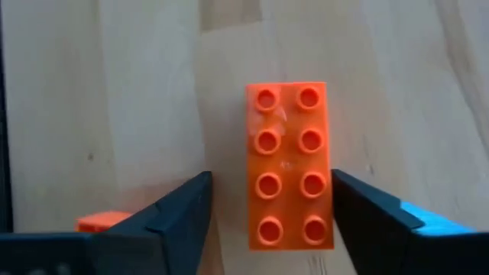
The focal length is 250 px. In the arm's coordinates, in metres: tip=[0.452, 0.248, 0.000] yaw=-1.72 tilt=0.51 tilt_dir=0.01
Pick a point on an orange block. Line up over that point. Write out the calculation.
Orange block: at (289, 174)
Where the gripper would land: (272, 180)
Offset right in the image: about 0.006 m
Offset up in the image: about 0.003 m
Image right, in the arm's axes = (cos(yaw), sin(yaw)) = (cos(-1.72), sin(-1.72)) = (-0.149, -0.989)
Image up, in the arm's axes = (-sin(yaw), cos(yaw)) = (0.989, -0.149)
Move = offset right * image right + offset up * image up = 0.006 * (-0.149, -0.989) + 0.003 * (0.989, -0.149) = (0.002, -0.006) m
New position = tip + move = (0.452, 0.248) + (0.002, -0.006) = (0.454, 0.242) m
Distance to move = sqrt(0.002^2 + (-0.006)^2) = 0.006 m
Lined up before the move (within 0.02 m)? 0.006 < 0.02, so yes
